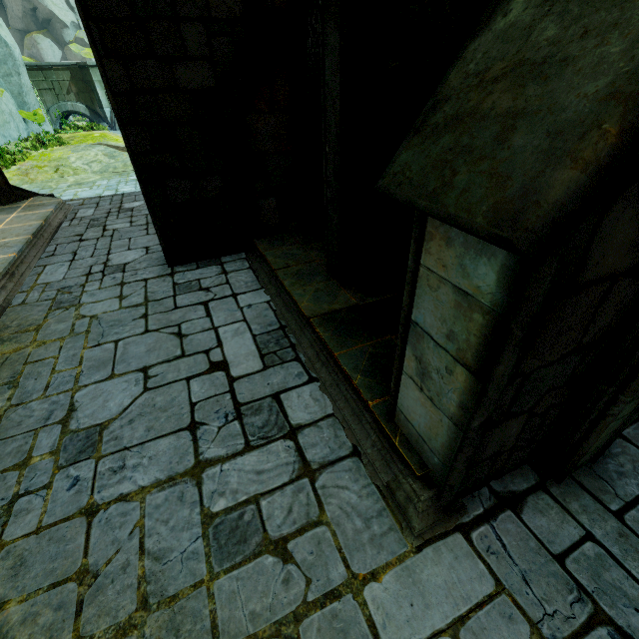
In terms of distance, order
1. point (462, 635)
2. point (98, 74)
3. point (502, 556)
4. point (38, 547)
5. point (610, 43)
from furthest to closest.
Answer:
1. point (98, 74)
2. point (38, 547)
3. point (502, 556)
4. point (462, 635)
5. point (610, 43)

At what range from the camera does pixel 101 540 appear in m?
2.58

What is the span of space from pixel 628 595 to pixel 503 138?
3.10m

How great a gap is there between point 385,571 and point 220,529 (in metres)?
1.33

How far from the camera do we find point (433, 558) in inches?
94.4

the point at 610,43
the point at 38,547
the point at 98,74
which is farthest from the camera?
the point at 98,74

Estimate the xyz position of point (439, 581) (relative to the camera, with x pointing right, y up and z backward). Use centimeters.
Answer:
(86, -187, -229)

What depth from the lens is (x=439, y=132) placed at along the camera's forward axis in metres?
1.51

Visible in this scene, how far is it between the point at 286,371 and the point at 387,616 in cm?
247

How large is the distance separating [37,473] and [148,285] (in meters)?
3.62

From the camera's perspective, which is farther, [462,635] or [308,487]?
[308,487]

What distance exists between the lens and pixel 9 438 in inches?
133

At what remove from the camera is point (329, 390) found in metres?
3.68

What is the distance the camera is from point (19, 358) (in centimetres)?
441

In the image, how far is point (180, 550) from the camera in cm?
250

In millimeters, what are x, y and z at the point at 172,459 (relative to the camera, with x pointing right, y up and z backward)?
(-1440, -1371, -3123)

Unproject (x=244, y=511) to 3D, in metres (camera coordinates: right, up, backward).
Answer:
(-0.64, -1.64, -2.72)

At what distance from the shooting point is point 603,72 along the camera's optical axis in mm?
1031

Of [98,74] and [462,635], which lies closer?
[462,635]

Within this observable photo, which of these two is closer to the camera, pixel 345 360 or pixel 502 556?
pixel 502 556

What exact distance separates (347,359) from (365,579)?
6.55ft

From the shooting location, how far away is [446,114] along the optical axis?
1.51m

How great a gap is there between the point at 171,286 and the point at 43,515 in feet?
12.8
